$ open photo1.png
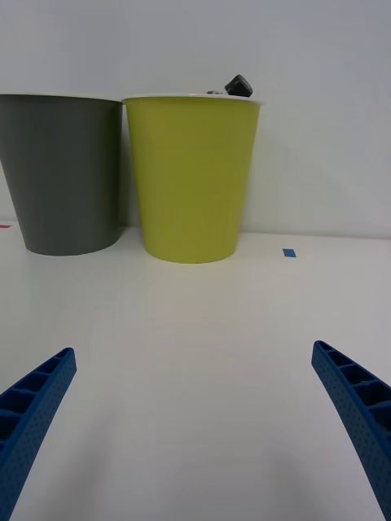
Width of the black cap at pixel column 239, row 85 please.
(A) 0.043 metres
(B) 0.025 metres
(B) 0.025 metres
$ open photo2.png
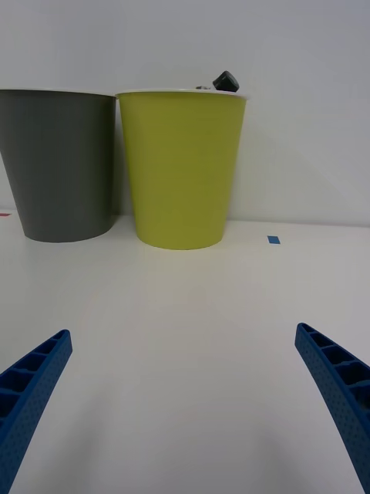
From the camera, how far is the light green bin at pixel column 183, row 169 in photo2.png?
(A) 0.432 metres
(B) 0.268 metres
(A) 0.432 metres
